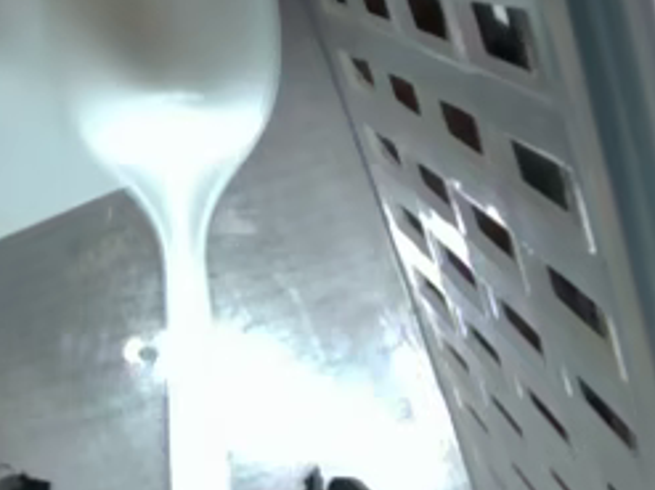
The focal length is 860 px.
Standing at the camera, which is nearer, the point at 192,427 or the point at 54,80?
the point at 54,80

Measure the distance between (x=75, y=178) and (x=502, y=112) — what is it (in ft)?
0.294

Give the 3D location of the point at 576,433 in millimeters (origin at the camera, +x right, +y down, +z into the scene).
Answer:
(29, 22, 111)

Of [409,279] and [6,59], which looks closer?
[6,59]

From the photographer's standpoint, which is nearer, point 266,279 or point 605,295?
point 605,295

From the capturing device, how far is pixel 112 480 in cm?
17.9

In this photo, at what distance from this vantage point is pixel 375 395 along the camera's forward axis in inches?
7.22

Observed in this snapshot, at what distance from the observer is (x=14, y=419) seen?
169 millimetres

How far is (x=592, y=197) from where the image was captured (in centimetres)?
7.8

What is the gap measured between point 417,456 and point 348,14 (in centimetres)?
10.1

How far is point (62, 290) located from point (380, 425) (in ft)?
0.237

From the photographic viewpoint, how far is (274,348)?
0.175m

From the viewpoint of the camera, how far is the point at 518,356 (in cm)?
12.2

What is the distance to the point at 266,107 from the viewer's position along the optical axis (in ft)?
0.506

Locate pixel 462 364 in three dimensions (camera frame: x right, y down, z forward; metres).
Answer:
(0.023, 0.021, 0.159)

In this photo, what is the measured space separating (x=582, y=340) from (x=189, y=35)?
0.084 m

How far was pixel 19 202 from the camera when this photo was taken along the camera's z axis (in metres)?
0.153

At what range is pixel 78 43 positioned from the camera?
143mm

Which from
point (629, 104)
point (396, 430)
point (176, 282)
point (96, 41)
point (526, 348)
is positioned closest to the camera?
point (629, 104)

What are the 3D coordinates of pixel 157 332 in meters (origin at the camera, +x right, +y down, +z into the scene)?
(-0.034, 0.017, 0.169)

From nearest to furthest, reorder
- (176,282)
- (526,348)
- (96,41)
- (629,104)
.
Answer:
(629,104) < (526,348) < (96,41) < (176,282)
